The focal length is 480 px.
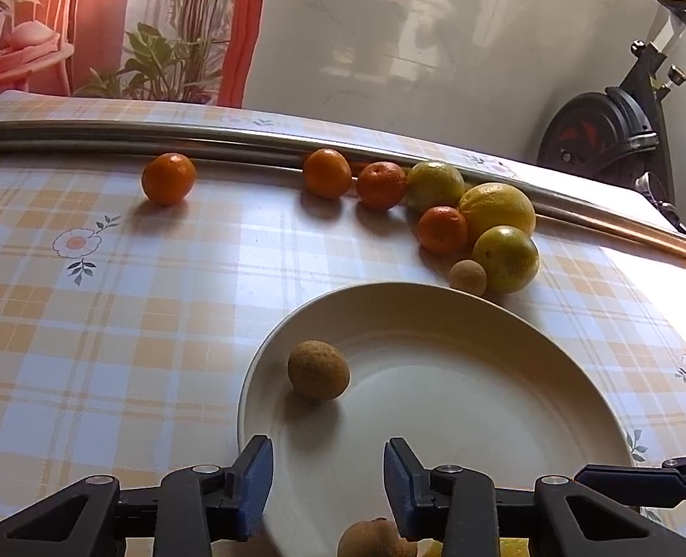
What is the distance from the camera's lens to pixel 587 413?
0.240 metres

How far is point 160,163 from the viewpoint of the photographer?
11.97 inches

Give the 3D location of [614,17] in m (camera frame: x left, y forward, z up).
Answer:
(-0.920, 1.294, 0.917)

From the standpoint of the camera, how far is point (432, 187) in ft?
1.212

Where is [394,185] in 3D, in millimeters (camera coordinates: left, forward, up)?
(-39, 366, 72)

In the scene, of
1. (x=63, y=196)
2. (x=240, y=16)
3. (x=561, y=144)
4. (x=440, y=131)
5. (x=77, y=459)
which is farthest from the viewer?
(x=440, y=131)

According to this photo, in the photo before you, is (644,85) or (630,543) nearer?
(630,543)

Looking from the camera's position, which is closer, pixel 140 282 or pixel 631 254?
pixel 140 282

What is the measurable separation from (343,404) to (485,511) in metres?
0.148

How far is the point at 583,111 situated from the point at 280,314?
140.0 cm

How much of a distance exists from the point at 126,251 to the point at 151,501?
0.222 m

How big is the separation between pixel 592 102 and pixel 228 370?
143.3cm

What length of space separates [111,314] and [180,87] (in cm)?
93.9

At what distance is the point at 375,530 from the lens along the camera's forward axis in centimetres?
14.2

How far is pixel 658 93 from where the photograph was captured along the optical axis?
102.5 cm

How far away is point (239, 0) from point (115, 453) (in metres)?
1.106

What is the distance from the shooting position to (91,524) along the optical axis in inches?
2.66

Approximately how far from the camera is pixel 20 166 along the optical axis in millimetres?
325

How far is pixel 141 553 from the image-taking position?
0.486 feet

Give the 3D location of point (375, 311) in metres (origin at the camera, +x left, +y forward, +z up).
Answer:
(-0.017, 0.258, -0.017)

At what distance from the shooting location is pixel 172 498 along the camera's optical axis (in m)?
0.082

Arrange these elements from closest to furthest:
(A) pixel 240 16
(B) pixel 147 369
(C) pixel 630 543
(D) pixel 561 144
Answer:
(C) pixel 630 543
(B) pixel 147 369
(A) pixel 240 16
(D) pixel 561 144

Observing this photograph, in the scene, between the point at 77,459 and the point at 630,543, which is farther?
the point at 77,459
